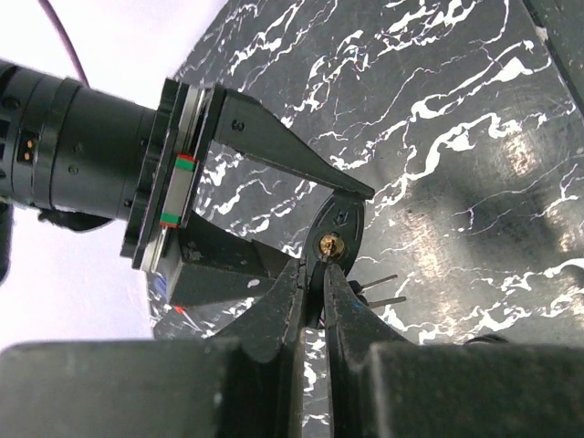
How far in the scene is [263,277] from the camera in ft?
0.599

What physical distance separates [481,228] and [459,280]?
44 millimetres

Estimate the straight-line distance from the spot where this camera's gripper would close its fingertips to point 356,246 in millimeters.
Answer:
35

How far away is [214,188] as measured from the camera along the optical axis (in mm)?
583

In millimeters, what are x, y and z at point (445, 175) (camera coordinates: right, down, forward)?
(126, -36, 315)

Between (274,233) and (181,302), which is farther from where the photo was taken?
(274,233)

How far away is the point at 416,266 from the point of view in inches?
13.02

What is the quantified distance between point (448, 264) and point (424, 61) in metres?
0.176

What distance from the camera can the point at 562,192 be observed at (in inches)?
9.88

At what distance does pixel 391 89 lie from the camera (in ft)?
1.183

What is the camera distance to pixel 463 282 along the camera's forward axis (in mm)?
299

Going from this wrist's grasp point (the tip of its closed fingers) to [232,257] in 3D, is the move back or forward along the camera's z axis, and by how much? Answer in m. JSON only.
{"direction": "forward", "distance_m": 0.040}

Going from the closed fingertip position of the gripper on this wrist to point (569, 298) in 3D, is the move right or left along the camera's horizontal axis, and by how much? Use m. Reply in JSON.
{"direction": "right", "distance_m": 0.174}

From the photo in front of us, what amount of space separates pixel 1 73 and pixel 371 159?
28.3cm

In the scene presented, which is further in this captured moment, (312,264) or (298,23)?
(298,23)

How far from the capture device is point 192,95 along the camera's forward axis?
0.158 meters

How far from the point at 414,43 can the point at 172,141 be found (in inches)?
10.81

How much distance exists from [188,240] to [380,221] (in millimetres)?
216

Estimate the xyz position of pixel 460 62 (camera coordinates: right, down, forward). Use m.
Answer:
(0.137, -0.127, 0.310)

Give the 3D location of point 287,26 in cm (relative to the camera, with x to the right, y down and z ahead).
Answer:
(-0.4, -23.2, 47.8)

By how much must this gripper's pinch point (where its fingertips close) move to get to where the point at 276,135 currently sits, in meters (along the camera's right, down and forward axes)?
(-0.015, -0.054, 0.015)

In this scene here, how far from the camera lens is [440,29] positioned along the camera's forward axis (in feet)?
1.066

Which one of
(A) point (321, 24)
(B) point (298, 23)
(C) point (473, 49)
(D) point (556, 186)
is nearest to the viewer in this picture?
(D) point (556, 186)

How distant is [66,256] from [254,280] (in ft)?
2.073

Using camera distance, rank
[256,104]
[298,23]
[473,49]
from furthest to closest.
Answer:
[298,23] > [473,49] > [256,104]

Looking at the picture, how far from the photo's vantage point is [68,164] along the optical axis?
16.7 centimetres

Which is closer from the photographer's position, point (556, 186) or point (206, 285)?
point (206, 285)
